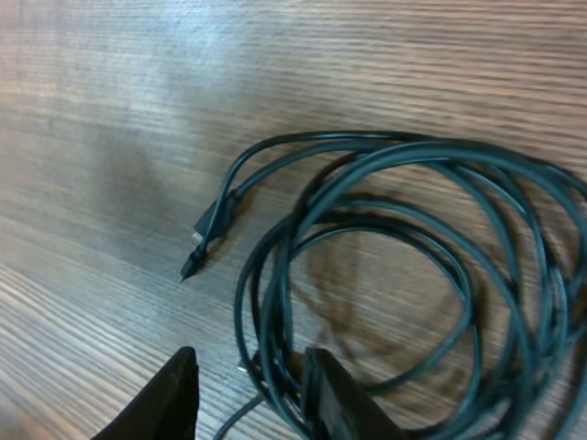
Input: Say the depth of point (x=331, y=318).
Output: approximately 19 centimetres
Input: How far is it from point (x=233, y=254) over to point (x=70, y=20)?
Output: approximately 18 centimetres
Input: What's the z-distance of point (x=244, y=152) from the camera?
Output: approximately 20 centimetres
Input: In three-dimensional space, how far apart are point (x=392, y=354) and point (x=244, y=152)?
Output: approximately 11 centimetres
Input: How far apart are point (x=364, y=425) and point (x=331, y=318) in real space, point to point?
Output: approximately 13 centimetres
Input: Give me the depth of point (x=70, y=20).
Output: approximately 24 centimetres
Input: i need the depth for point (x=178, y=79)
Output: approximately 21 centimetres
